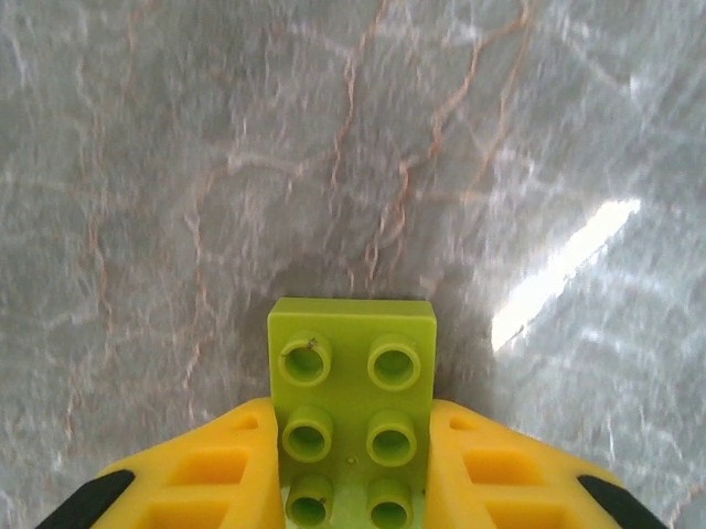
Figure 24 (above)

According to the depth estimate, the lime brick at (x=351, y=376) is 3.2 inches from the camera.
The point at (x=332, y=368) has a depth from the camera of 3.2 inches.
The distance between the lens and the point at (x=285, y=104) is 3.2 inches.
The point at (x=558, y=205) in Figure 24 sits 3.3 inches from the camera.
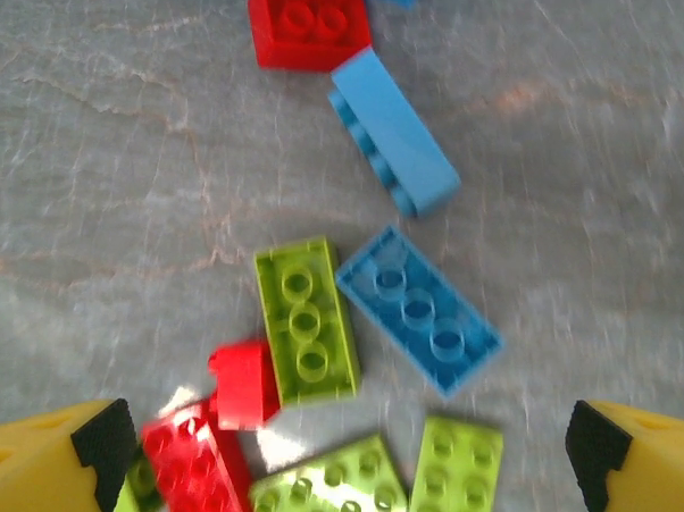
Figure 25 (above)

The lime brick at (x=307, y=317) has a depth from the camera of 7.2 inches.
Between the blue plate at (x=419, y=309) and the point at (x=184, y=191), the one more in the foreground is the blue plate at (x=419, y=309).
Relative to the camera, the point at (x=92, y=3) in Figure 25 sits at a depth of 9.1 inches.
